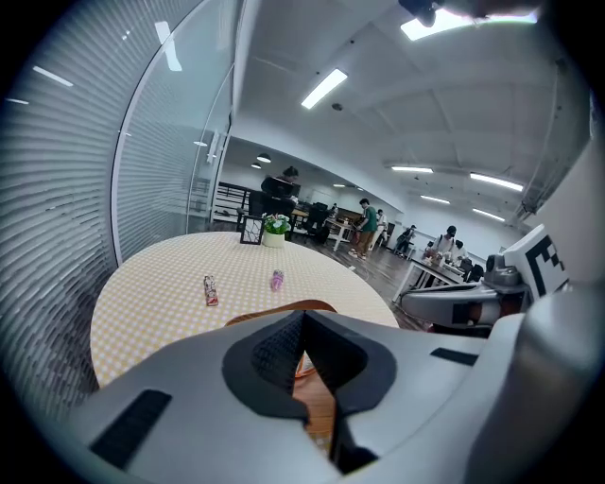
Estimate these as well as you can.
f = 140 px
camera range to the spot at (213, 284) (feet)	1.2
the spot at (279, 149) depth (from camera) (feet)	10.3
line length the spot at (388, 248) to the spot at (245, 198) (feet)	19.5
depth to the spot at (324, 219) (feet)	11.7
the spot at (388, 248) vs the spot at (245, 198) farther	spot at (388, 248)
